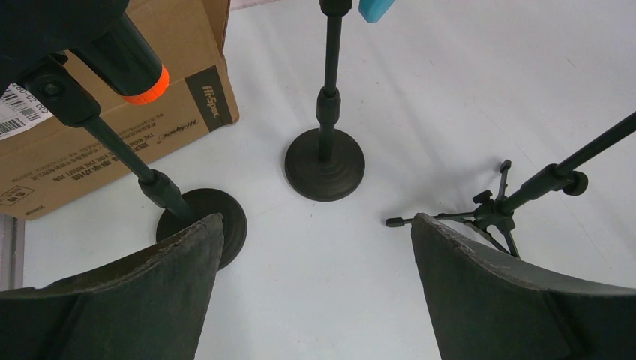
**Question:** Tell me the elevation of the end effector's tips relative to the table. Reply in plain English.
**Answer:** The drop is 252 mm.

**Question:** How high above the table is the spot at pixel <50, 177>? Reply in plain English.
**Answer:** Its height is 69 mm.

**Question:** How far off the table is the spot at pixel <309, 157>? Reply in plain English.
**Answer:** Its height is 18 mm.

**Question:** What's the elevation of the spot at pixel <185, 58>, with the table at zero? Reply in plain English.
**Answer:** Its height is 148 mm.

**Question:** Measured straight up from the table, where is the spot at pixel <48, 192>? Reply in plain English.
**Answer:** It's 47 mm up.

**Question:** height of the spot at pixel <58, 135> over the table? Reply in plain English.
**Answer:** It's 120 mm up.

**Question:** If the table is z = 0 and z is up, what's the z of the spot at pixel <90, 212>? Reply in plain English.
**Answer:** It's 0 mm up.

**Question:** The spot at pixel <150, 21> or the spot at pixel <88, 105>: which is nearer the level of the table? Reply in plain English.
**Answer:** It's the spot at pixel <150, 21>.

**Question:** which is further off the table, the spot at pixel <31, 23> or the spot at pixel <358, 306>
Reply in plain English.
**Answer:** The spot at pixel <31, 23> is higher.

